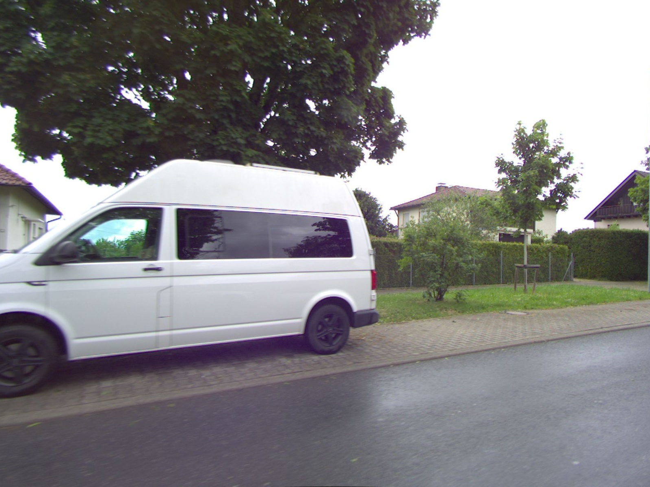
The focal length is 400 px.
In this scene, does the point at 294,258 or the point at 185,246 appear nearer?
the point at 185,246

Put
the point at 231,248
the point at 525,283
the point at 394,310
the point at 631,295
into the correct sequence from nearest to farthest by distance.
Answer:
the point at 231,248
the point at 394,310
the point at 631,295
the point at 525,283

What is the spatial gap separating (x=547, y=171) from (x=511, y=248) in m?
6.99

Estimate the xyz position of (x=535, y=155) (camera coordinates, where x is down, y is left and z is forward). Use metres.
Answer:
(-2.99, -7.43, 13.95)

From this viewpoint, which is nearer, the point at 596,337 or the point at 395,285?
the point at 596,337

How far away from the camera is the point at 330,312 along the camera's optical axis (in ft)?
18.0

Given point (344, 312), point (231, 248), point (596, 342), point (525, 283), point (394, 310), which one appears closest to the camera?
point (231, 248)

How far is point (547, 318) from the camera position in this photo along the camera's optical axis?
8539mm

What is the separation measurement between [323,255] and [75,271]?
2.90m

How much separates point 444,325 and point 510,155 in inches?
380

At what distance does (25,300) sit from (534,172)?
1424 cm

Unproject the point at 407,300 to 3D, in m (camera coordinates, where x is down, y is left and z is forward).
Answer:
(1.49, -2.25, 10.86)

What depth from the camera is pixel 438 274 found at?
1115 centimetres

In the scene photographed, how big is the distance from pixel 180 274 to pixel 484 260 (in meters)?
17.3

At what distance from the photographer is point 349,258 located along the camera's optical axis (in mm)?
5689

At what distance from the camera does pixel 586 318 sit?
8641mm

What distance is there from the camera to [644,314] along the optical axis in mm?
9392

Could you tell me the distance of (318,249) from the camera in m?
5.44

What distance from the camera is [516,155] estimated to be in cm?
1452

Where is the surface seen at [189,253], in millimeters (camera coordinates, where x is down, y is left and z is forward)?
(110, 1533, 4587)

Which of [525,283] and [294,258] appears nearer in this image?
[294,258]

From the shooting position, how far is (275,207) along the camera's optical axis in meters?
5.24

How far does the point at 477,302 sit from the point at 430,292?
1.39 meters
